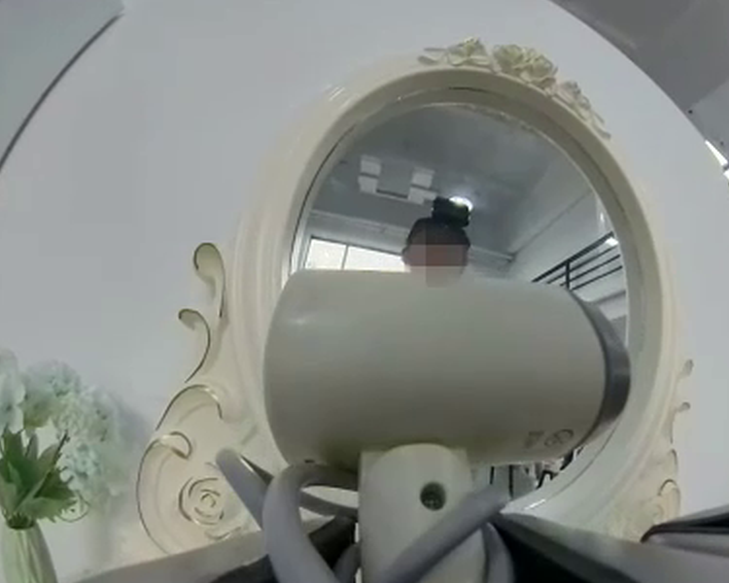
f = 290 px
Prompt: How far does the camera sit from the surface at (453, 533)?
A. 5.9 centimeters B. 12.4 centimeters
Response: A.

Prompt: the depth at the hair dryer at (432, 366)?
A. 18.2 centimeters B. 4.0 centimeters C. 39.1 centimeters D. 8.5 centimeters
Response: D.

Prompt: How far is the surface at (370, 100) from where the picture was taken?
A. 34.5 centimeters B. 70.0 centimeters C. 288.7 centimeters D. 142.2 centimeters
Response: A.

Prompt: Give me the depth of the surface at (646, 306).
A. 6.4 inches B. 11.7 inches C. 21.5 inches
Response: B.

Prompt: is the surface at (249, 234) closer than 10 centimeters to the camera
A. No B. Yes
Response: A.

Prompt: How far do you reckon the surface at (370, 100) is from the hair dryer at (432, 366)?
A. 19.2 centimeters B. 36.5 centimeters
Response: B.

